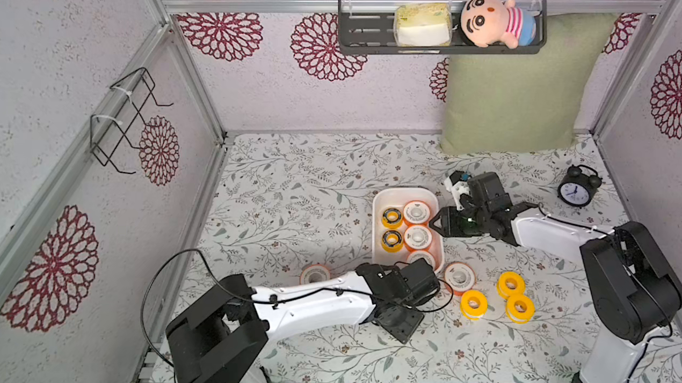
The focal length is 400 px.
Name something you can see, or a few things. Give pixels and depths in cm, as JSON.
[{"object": "green pillow", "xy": [495, 102], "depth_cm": 103.2}, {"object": "yellow tape roll top", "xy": [509, 283], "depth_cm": 91.7}, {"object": "black alarm clock", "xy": [580, 183], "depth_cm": 101.8}, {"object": "plush doll", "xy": [487, 20], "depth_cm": 85.9}, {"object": "yellow green sponge pack", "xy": [416, 24], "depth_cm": 92.3}]
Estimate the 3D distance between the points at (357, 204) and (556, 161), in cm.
59.7
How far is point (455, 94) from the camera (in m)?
1.056
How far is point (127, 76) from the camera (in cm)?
82.5
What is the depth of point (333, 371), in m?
0.810
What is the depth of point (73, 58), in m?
0.705
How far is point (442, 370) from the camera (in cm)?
81.0
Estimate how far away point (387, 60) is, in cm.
109.8
